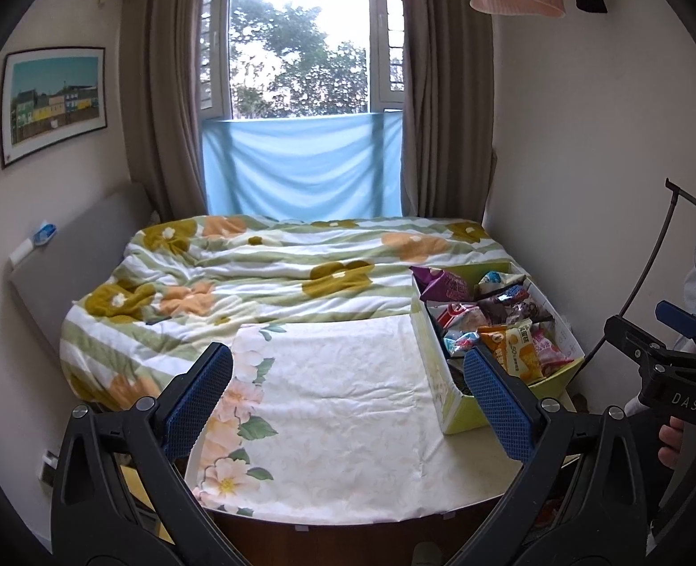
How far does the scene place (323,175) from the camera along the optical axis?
1533 millimetres

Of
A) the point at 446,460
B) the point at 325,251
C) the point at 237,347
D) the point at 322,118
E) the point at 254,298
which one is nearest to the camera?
the point at 446,460

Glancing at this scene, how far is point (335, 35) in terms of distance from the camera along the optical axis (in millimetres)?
1153

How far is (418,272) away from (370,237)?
73.8 centimetres

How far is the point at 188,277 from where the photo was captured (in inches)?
41.97

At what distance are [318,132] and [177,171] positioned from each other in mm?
854

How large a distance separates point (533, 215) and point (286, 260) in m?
1.146

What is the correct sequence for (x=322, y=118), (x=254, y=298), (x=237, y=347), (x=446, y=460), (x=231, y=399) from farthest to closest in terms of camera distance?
1. (x=322, y=118)
2. (x=254, y=298)
3. (x=237, y=347)
4. (x=231, y=399)
5. (x=446, y=460)

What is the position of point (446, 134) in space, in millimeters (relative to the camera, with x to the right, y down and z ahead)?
(539, -800, 1268)

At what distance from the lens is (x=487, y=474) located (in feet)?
1.013

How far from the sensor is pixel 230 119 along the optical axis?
1336 mm

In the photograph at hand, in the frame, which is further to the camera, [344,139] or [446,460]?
[344,139]

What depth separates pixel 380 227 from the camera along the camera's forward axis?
4.527ft

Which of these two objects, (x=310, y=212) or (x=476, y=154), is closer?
(x=476, y=154)

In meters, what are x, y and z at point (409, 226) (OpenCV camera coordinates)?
(0.323, -0.297, 1.406)

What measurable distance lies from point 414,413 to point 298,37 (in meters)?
1.882

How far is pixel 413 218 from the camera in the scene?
1.510 m

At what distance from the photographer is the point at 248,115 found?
53.27 inches

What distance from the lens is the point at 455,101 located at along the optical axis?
117.4 centimetres

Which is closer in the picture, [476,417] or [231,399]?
[476,417]

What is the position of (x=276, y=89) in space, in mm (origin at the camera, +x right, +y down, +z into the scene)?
(-432, -1142, 1297)

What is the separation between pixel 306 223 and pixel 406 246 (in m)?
0.601

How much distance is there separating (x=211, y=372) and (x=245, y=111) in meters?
1.727
